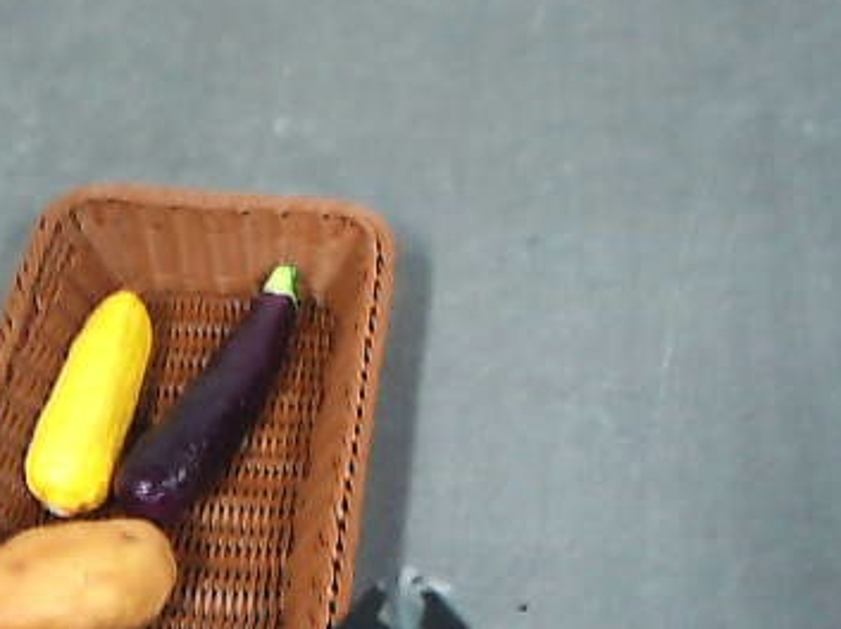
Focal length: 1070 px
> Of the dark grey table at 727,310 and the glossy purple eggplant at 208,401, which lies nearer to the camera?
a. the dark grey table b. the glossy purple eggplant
b.
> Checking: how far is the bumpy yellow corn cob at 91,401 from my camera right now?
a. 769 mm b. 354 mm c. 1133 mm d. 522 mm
d.
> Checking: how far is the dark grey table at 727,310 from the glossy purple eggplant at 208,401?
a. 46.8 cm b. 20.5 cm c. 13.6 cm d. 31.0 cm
d.
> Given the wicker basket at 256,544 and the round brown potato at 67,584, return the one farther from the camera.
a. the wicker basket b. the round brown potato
a.
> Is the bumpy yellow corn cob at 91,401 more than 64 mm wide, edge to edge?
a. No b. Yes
a.
